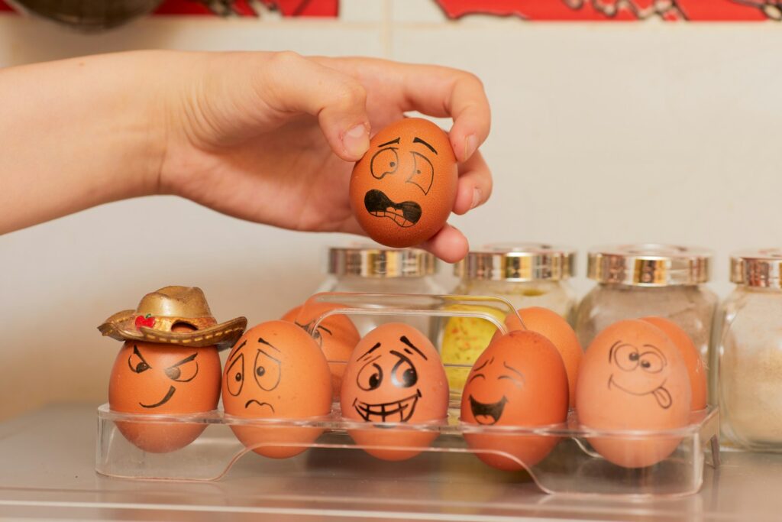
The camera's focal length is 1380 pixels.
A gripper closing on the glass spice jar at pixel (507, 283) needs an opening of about 0.057 meters.
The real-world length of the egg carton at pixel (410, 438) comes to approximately 0.239 meters.
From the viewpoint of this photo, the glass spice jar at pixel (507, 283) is 0.672 meters away.
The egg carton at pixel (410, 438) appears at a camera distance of 0.527 meters.
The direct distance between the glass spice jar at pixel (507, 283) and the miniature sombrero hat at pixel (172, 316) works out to 0.187 meters.
